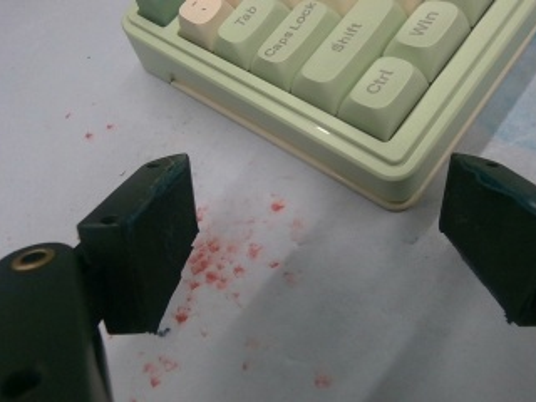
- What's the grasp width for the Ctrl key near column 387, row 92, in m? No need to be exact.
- around 0.02m
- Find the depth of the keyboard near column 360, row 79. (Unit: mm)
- around 106mm
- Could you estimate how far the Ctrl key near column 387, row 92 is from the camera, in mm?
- around 101mm
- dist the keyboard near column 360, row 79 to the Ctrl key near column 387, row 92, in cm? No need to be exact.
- around 1cm
